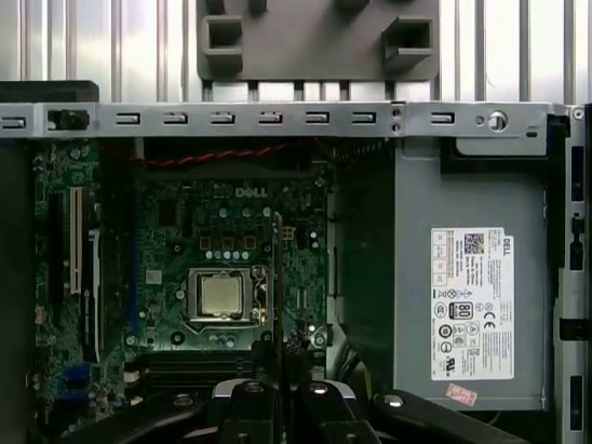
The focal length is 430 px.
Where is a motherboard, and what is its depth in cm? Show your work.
Location: (169, 284)
Edges: (36, 286), (325, 291)
Span in the image = sqrt((325 - 36)^2 + (291 - 286)^2) = 289 px
Real span ≈ 24.2 cm
Depth = focal length * real span / span in the image = 430 * 24.2 / 289 = 36.0 cm
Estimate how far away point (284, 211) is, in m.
0.36
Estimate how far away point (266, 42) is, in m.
0.36
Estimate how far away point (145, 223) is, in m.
0.36
